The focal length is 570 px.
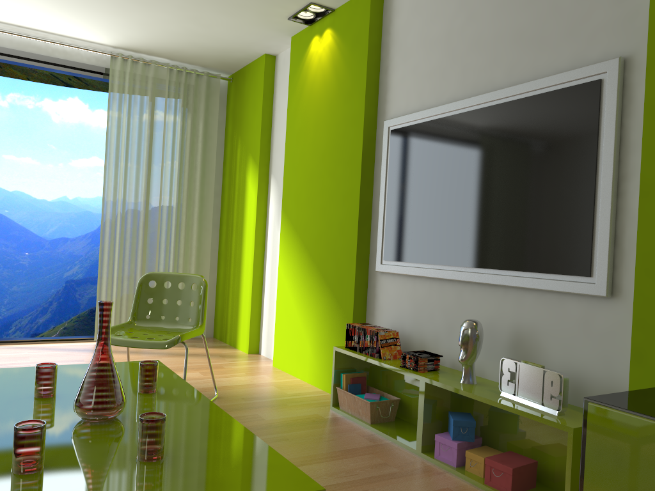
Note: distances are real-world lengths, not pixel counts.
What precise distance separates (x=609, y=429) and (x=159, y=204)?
446 centimetres

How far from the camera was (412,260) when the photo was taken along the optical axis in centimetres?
322

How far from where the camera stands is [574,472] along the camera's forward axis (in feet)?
6.64

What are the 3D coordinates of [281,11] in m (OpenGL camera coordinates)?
(-0.33, 1.67, -4.04)

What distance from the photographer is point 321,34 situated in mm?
4114

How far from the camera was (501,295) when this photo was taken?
8.83ft

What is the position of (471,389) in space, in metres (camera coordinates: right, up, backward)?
(0.64, -0.64, -2.51)

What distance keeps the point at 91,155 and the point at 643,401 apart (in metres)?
10.8

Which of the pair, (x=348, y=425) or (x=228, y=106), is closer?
(x=348, y=425)

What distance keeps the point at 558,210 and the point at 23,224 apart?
33.5ft

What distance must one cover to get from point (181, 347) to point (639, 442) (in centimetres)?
421

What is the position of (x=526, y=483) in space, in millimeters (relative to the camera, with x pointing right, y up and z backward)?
(813, -975, -2322)

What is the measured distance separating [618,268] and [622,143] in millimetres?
487

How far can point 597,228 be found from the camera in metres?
2.26

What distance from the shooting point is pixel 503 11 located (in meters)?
2.77

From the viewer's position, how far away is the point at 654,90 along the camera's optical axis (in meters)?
2.01

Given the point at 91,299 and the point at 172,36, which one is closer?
the point at 172,36

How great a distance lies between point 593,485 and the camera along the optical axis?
5.21 ft

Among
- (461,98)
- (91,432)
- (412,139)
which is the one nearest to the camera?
(91,432)

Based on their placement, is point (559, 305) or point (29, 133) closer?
point (559, 305)

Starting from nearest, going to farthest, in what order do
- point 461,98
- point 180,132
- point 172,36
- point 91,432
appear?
point 91,432 → point 461,98 → point 172,36 → point 180,132

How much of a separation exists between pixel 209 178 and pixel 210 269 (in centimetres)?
91

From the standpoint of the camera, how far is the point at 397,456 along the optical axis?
269 centimetres
